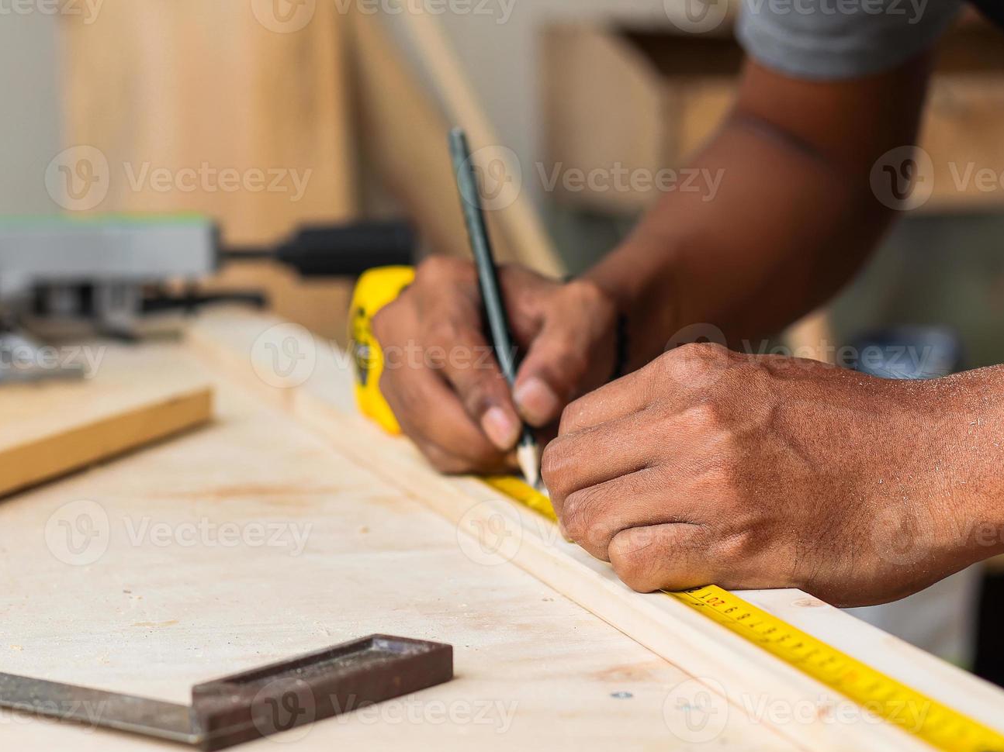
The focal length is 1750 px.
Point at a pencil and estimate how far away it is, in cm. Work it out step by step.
Location: (489, 291)
Edges: (455, 130), (534, 485)
Size in pixels = √((534 - 455)² + (485 - 130)²) = 364 px
Real size ≈ 13.5 cm
Distance from the camera = focal length × real size / size in pixels = 1750 × 13.5 / 364 = 64.9 cm
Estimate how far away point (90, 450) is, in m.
0.655
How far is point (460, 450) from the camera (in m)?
0.615
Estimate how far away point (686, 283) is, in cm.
73.6
